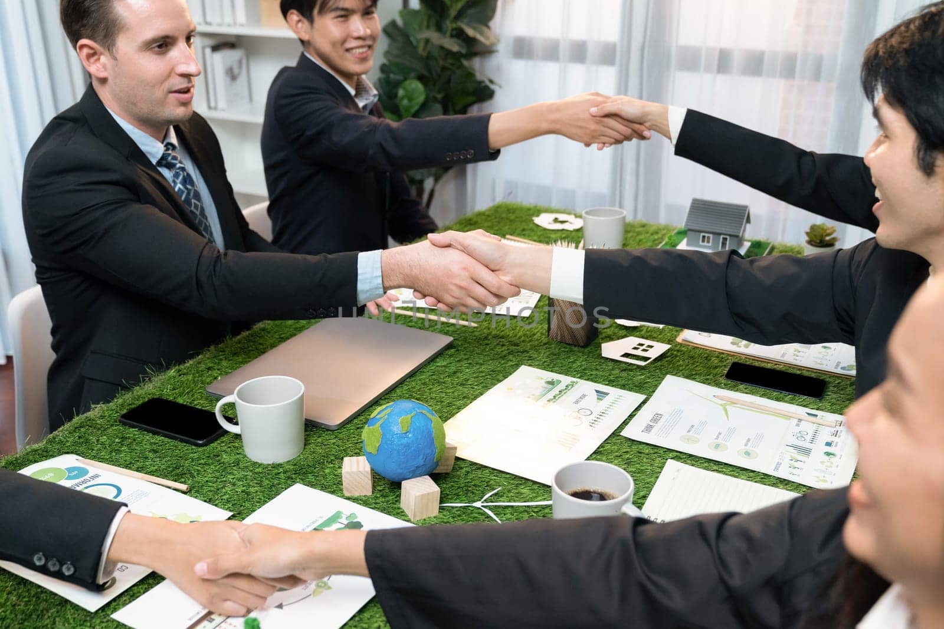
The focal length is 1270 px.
How far does the camera sit from the printed chart paper at (746, 434)? Measure in m. No need to be exact.

Roughly 1.6 meters.

depth from camera for the black smartphone at (174, 421)
Measure in m. No need to be exact.

I'd say 1.6 meters.

Range to the pencil at (778, 411)? Measure in m. No need to be exact.

It's about 1.6 meters away.

From the camera, how far is the silver laptop at (343, 365)? Measure in m. No need to be exact.

The camera is 1.7 meters from the silver laptop at (343, 365).

Does pixel (462, 458) lie farther from the camera than pixel (205, 328)?

no

am i right that pixel (373, 385) is further from camera than pixel (902, 424)

yes

